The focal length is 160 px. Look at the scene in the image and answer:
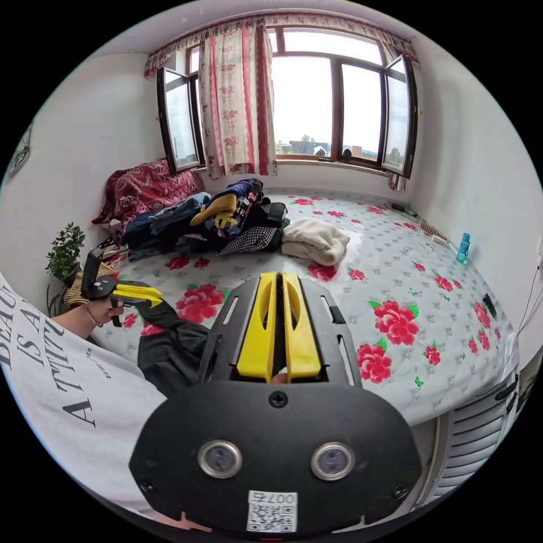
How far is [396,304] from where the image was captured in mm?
477

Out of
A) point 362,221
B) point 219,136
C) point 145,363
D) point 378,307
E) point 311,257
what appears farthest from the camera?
point 219,136

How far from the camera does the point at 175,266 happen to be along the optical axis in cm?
70.4

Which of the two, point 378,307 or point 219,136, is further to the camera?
point 219,136

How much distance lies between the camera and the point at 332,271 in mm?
624

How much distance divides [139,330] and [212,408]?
2.026 feet

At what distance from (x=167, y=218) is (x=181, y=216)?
8.3 cm

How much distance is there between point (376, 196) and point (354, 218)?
742mm

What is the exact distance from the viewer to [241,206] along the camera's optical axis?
0.552 metres

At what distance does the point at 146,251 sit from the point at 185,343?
713mm

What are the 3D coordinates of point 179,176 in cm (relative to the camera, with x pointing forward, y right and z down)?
(134.3, -97.3, -106.3)

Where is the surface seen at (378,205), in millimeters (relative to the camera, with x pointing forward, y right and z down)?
(1326, 1127, -722)

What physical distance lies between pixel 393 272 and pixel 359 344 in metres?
0.436

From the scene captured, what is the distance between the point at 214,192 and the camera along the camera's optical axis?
5.471 feet

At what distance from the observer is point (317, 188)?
1.480 meters

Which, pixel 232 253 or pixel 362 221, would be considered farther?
pixel 362 221

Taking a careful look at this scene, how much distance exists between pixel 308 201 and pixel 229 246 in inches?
38.68

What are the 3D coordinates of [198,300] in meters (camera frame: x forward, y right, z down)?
(0.542, -0.263, 0.090)

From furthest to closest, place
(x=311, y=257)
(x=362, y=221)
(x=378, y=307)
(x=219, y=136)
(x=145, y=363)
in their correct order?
(x=219, y=136), (x=362, y=221), (x=311, y=257), (x=378, y=307), (x=145, y=363)

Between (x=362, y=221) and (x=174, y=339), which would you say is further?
(x=362, y=221)

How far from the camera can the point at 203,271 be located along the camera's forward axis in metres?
0.665

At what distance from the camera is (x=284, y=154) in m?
1.483

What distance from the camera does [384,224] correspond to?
39.07 inches
